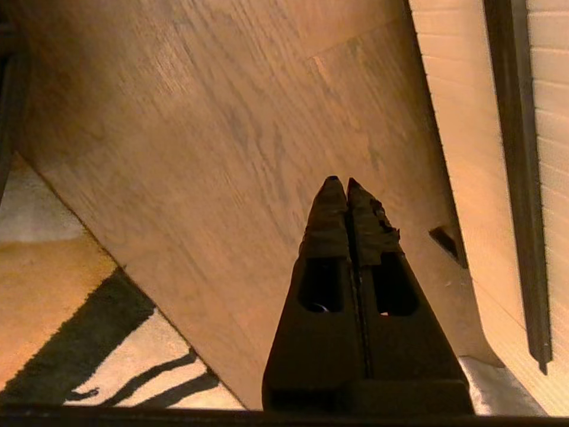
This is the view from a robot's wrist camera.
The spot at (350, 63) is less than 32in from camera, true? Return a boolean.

True

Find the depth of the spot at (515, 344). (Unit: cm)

About 47.0cm

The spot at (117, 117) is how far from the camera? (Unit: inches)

About 17.9in

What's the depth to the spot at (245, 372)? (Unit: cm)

About 66.3cm

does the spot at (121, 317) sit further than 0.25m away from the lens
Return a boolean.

True

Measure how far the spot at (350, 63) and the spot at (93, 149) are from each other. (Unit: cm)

About 32.6cm

